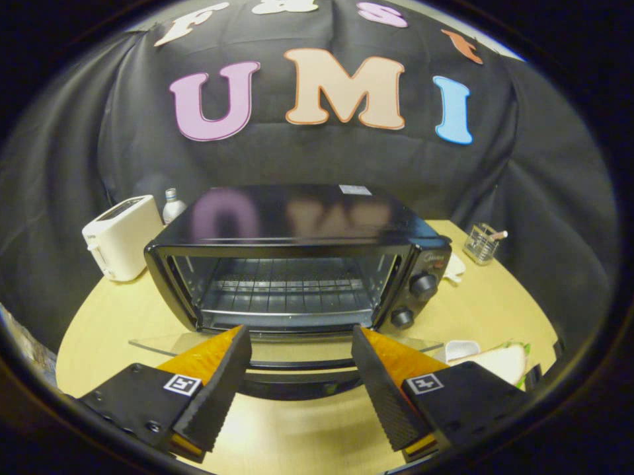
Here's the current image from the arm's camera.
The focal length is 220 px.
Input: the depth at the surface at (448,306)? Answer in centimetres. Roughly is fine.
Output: 34cm
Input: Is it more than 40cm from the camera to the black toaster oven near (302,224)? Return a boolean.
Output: false
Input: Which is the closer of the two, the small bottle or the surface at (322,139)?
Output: the small bottle
